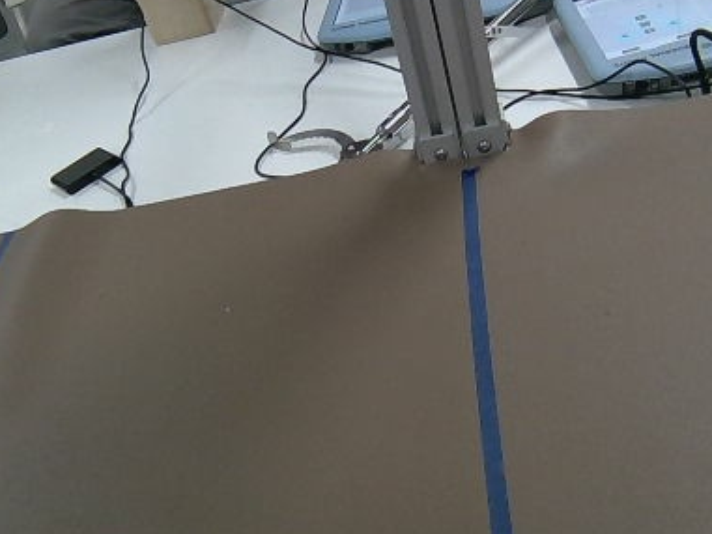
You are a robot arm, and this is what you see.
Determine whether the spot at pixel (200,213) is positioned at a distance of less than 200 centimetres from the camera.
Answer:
Yep
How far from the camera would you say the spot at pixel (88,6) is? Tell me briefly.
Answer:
About 142.1 centimetres from the camera.
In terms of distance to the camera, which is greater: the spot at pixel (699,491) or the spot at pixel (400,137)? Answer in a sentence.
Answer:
The spot at pixel (400,137) is more distant.
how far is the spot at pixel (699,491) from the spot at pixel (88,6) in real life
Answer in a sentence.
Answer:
My estimate is 129.8 centimetres.
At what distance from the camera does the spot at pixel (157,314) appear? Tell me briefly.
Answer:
60.8 centimetres or so.
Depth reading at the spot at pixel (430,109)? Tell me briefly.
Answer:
About 62.3 centimetres from the camera.
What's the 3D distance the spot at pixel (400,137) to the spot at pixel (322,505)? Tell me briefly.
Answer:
Around 52.3 centimetres, point to point.
